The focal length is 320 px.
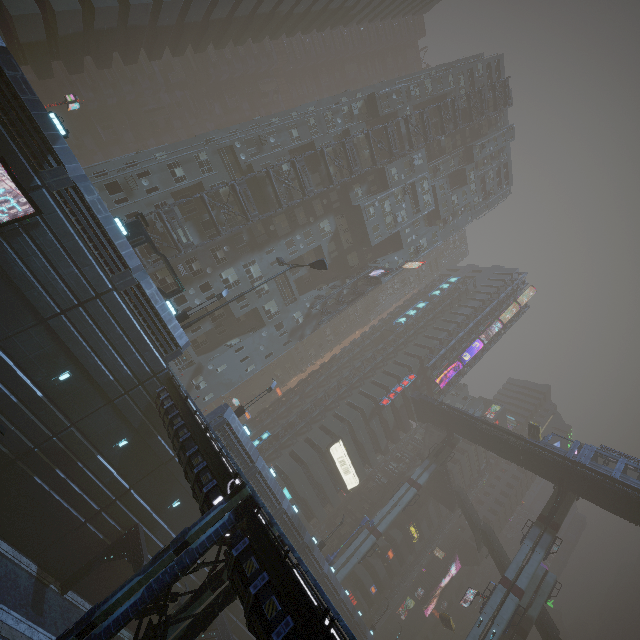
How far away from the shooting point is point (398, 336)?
2576 inches

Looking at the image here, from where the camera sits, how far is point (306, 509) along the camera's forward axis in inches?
1940

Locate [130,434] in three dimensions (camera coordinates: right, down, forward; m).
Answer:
(-12.49, 7.55, 21.09)

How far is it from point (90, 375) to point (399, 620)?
87102mm

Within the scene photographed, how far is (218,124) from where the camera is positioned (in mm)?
63719

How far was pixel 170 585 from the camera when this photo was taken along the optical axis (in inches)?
384

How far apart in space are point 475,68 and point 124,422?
240ft

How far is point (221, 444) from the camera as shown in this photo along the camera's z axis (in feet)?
42.9

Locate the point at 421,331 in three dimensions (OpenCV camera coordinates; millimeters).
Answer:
(20241, 2293, 63812)

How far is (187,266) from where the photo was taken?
34531 millimetres

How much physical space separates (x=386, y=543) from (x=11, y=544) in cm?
5830

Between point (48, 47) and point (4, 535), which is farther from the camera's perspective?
point (48, 47)

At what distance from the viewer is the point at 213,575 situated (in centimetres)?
1196

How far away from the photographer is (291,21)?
43188 mm

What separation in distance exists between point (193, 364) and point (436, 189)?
152 ft

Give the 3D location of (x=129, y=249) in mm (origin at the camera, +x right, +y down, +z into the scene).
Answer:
(-11767, -4355, 19766)

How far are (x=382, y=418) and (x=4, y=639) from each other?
48266mm

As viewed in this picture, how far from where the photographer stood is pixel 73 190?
57.6 feet

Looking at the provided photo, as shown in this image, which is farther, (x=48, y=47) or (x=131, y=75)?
(x=131, y=75)

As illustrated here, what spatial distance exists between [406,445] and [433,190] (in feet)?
170

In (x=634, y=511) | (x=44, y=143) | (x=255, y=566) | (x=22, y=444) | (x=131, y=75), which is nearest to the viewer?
(x=255, y=566)

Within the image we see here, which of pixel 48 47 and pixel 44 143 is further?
pixel 48 47

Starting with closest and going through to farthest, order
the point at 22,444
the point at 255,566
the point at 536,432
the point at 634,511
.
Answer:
the point at 255,566
the point at 22,444
the point at 634,511
the point at 536,432
